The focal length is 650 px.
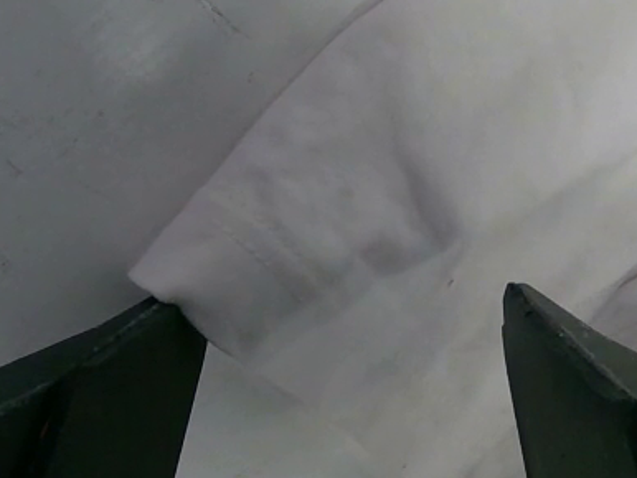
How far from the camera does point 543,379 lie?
11.1 centimetres

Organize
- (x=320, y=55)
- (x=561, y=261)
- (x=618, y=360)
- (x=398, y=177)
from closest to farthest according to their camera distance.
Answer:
(x=618, y=360) → (x=320, y=55) → (x=398, y=177) → (x=561, y=261)

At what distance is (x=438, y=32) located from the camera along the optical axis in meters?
0.151

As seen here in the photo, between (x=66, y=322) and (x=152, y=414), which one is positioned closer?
(x=152, y=414)

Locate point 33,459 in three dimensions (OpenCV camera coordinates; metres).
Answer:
(-0.034, 0.026, 0.082)

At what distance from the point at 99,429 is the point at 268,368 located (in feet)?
0.257

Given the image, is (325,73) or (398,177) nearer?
(325,73)

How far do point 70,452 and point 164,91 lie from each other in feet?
0.232

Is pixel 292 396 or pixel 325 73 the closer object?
pixel 325 73

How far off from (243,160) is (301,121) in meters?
0.016

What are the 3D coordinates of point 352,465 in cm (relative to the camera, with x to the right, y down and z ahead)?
(1.1, 7.2, 20.8)

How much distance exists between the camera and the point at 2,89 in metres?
0.119

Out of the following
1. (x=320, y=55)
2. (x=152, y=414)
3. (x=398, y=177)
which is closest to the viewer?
(x=152, y=414)

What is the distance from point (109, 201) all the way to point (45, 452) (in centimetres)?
6.3

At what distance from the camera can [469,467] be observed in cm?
23.4

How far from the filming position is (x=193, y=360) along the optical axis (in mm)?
144

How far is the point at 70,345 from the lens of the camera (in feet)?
0.348

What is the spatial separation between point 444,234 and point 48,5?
0.112 meters

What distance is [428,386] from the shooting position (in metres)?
0.206

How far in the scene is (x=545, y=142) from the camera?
180 mm

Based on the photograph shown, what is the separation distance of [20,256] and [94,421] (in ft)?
0.167

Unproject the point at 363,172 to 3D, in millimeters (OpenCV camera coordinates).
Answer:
(11, -17, 160)

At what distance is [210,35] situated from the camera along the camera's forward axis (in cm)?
12.9
